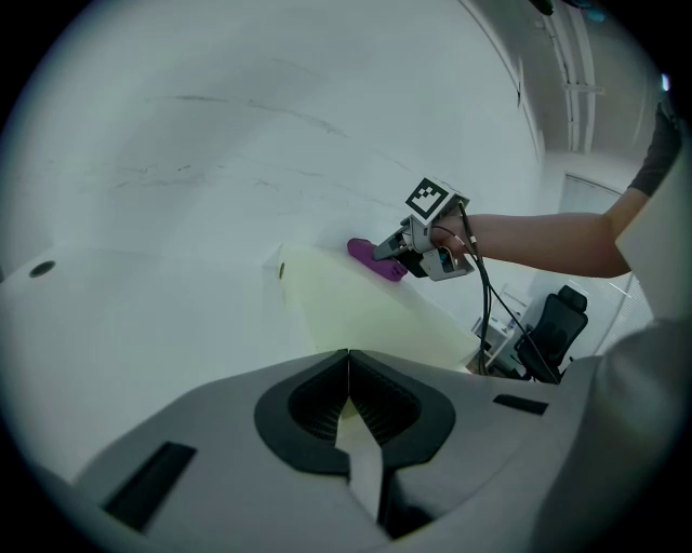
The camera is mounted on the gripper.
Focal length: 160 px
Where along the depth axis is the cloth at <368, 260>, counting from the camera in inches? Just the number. 13.7
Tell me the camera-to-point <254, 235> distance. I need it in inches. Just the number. 11.7
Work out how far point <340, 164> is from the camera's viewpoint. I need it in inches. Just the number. 12.0
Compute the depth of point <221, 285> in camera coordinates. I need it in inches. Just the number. 9.8
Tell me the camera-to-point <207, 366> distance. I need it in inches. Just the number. 5.9
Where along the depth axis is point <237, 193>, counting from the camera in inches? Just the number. 9.8
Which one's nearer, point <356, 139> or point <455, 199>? point <455, 199>
